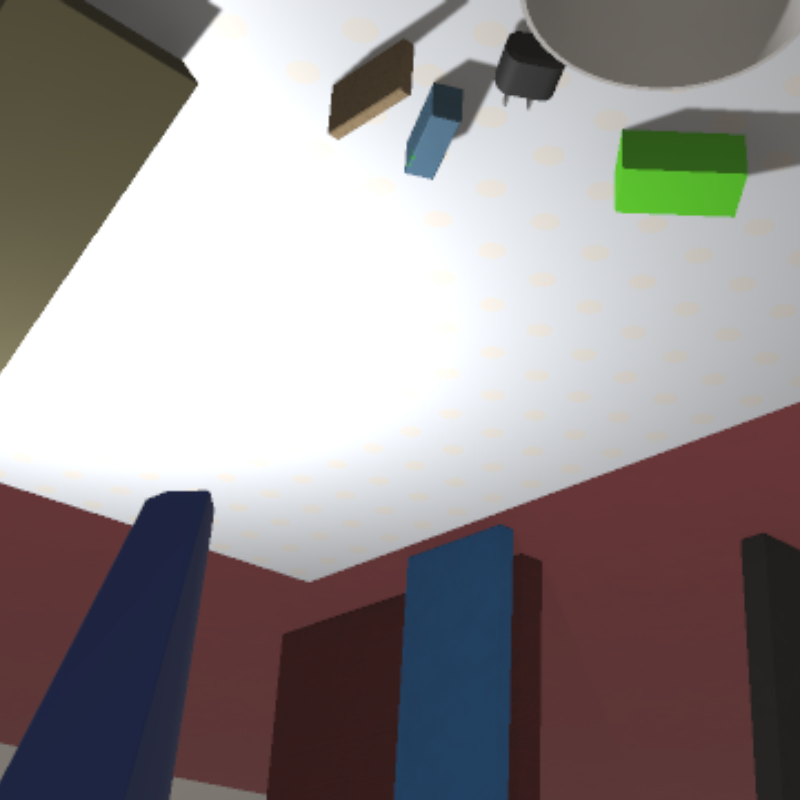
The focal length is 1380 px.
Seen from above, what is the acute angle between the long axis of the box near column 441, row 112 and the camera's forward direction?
13°
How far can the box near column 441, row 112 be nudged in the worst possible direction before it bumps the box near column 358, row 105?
2.7 cm
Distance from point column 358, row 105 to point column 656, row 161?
16.8 cm
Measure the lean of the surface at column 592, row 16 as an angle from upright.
1°
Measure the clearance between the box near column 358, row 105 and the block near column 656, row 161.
13.1 cm
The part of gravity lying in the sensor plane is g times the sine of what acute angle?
63°
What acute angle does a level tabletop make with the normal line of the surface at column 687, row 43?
1°
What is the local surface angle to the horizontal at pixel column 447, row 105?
89°
